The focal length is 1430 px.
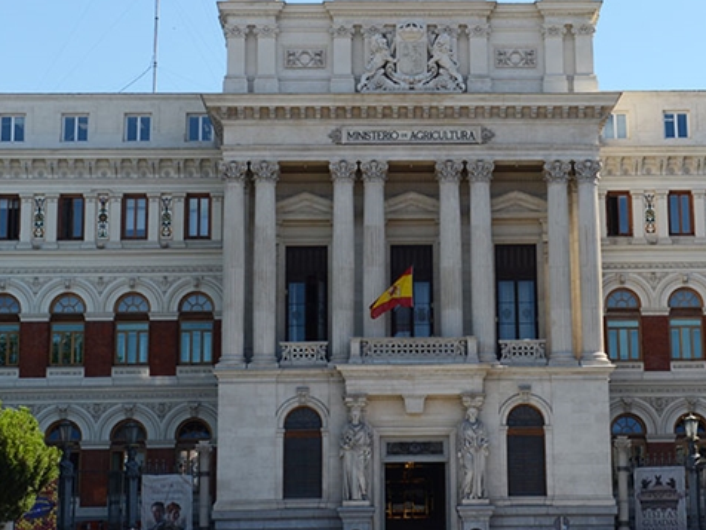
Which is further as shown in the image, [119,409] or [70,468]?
[119,409]

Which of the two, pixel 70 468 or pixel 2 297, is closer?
pixel 70 468

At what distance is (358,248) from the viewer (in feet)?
187

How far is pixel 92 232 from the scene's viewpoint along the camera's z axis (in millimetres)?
61073

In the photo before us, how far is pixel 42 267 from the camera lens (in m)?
60.9

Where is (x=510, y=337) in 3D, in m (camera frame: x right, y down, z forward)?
(6.45, 2.97, 58.05)

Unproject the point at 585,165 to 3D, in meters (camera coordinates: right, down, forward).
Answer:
(9.12, -3.90, 55.60)

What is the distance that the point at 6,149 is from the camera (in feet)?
200

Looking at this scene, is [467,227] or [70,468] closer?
[70,468]

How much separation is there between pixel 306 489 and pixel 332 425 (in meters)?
2.60

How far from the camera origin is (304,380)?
5463 centimetres

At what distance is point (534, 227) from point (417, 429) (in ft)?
33.3

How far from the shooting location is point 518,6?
2240 inches

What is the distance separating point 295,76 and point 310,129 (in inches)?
93.9

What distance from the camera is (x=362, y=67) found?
56701 millimetres

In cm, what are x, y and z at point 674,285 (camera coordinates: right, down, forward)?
(1364, 89, 6002)

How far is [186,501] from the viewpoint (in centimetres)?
5036

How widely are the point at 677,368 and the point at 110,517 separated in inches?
963

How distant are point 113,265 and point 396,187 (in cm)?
1253

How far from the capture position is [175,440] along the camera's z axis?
59.5 m

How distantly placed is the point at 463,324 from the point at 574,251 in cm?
520
